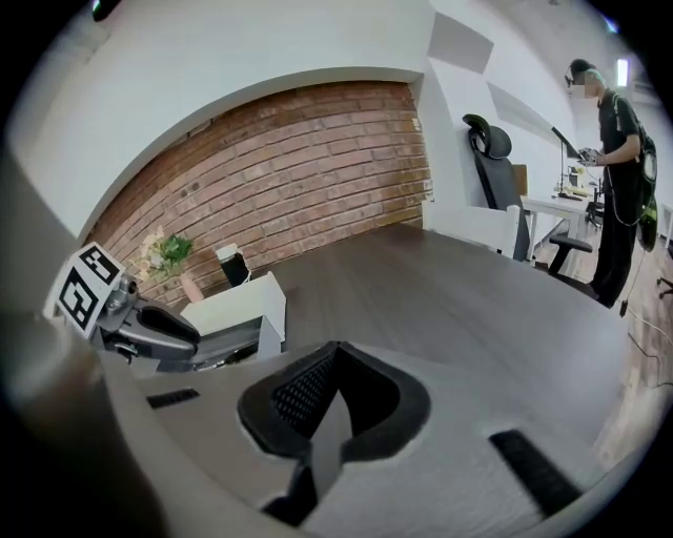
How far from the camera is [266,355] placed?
172 millimetres

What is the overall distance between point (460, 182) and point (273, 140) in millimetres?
776

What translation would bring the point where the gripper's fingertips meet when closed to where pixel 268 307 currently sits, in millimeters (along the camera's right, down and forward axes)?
(-111, 21, 145)

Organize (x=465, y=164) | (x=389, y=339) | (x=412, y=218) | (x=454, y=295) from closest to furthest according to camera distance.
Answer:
(x=389, y=339) < (x=454, y=295) < (x=465, y=164) < (x=412, y=218)

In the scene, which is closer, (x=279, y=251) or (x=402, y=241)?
(x=402, y=241)

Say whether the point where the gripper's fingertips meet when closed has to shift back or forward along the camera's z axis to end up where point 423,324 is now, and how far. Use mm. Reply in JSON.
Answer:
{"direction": "forward", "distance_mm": 105}

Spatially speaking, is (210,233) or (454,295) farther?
(210,233)

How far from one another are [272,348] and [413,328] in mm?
210

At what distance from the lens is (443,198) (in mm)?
647

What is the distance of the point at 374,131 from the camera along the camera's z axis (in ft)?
1.83

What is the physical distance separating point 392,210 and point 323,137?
441 mm

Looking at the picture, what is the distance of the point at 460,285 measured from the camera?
0.25 meters

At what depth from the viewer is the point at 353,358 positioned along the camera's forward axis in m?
0.09

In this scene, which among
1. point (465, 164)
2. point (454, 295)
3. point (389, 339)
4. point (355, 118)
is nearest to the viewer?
point (389, 339)

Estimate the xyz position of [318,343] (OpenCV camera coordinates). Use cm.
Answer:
(-3.2, 12.7, 23.7)

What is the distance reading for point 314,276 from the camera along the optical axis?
45.1cm

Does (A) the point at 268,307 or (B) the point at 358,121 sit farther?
(B) the point at 358,121

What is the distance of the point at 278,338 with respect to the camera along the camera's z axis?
0.790 ft

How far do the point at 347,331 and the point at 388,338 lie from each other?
67mm

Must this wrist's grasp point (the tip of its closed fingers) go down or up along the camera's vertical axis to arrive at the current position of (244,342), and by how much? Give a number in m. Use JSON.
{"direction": "down", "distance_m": 0.089}

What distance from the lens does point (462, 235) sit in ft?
1.41

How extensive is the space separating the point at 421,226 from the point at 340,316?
0.70m

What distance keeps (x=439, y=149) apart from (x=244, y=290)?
0.91 meters

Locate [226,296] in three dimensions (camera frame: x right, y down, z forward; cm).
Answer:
(-26.4, 7.8, 32.6)

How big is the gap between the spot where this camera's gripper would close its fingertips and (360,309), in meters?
0.18

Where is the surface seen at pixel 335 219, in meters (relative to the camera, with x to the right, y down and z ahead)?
(-0.009, -0.194, 0.668)

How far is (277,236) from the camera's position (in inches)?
25.52
